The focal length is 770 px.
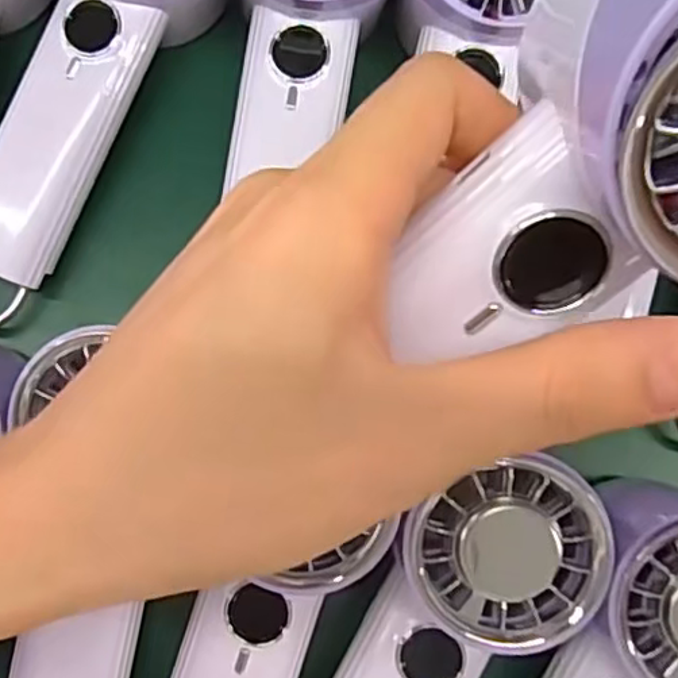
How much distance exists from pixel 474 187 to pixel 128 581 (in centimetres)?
10.2

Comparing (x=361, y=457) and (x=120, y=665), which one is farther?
(x=120, y=665)

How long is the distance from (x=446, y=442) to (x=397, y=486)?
1.2 cm

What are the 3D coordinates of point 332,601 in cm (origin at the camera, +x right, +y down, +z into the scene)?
(-0.3, 9.1, 27.1)

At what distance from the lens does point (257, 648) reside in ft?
0.831

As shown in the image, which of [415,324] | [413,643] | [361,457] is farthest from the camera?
[413,643]

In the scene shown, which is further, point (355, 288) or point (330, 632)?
point (330, 632)

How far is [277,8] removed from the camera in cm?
28.9

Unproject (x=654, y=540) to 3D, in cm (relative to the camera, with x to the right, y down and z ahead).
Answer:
(9.3, 6.1, 25.0)

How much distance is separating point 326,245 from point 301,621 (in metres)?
0.164

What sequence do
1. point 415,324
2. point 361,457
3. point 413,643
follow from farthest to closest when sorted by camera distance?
point 413,643 > point 415,324 > point 361,457

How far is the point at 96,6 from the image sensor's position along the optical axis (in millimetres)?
278

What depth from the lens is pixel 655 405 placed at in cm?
13.7

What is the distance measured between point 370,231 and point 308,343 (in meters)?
0.023

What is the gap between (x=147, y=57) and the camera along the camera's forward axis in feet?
0.958

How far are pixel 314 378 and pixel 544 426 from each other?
0.039 metres

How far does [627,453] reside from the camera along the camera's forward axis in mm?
314

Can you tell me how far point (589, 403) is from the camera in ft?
0.444

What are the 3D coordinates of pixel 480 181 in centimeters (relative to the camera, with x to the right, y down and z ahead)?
(2.7, -3.1, 15.9)

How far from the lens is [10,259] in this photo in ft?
0.916

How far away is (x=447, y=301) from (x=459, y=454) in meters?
0.038

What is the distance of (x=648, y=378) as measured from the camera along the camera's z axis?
0.444 ft
